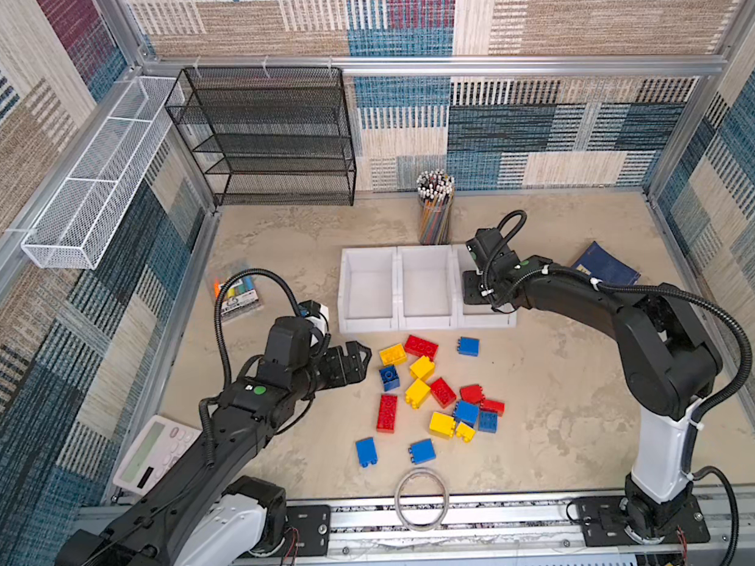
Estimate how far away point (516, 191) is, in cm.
126.7
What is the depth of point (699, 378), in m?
0.52
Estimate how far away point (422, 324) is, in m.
0.94
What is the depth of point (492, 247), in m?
0.78
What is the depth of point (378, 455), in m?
0.82
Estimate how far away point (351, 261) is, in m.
1.03
